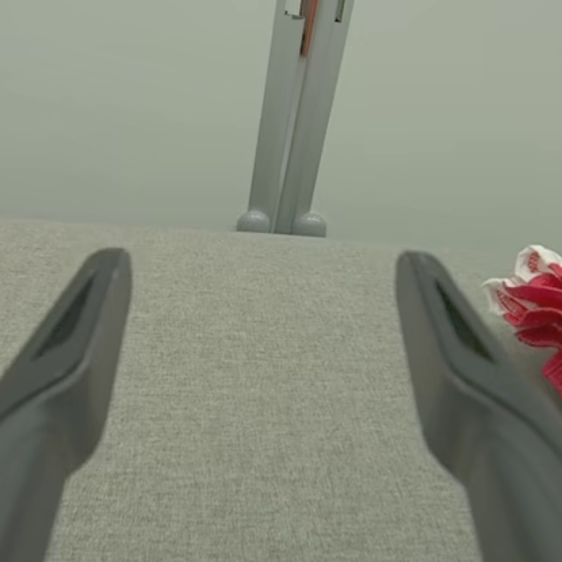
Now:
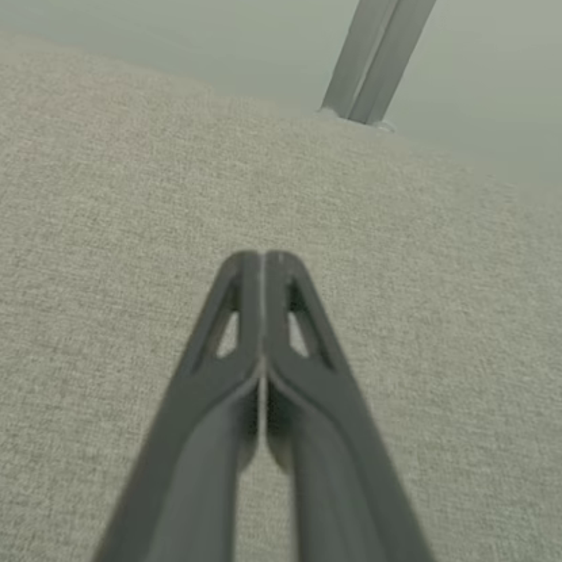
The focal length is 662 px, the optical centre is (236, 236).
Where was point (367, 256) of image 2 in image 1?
[274, 390]
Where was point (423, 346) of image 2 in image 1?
[335, 481]
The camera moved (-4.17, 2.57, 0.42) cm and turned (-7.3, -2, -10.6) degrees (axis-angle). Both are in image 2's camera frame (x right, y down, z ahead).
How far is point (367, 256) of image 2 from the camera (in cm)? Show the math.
Match in image 1: (274, 390)
Lens distortion: small
Without the rotation = (274, 390) rotated by (7.3, 2, 10.6) degrees = (275, 310)
Disparity in x = 275 - 367 = -92 px
Pixels from centre = 275 - 236 = 39 px
Depth = (focal length * move right - pixels from centre * move ahead) / disparity = (662 * (-4.17) - 39 * 0.42) / (-92) = (-2760.54 - 16.38) / (-92) = -2776.92 / (-92) = 30.2 cm
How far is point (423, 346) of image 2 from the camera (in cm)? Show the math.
Match in image 1: (335, 481)
Lens distortion: small
Without the rotation = (335, 481) rotated by (7.3, 2, 10.6) degrees = (317, 406)
Disparity in x = 317 - 423 = -106 px
Pixels from centre = 317 - 236 = 81 px
Depth = (focal length * move right - pixels from centre * move ahead) / disparity = (662 * (-4.17) - 81 * 0.42) / (-106) = (-2760.54 - 34.02) / (-106) = -2794.56 / (-106) = 26.4 cm
